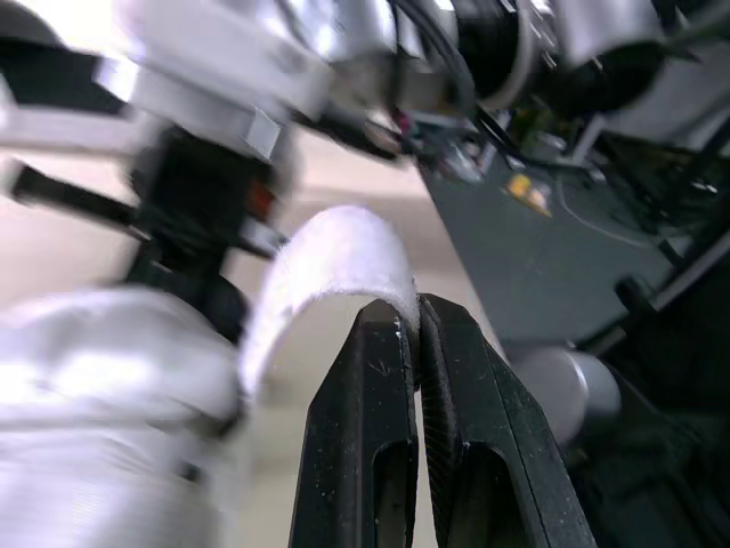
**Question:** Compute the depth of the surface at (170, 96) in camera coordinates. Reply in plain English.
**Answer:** It's 11.6 cm away.

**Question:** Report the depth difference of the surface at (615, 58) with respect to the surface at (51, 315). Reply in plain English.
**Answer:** Depth difference is 11.3 cm.

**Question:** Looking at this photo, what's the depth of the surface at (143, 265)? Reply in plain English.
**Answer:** Looks like 15.1 cm.

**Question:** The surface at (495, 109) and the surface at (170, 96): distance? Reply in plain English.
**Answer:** Roughly 20.4 cm in a straight line.

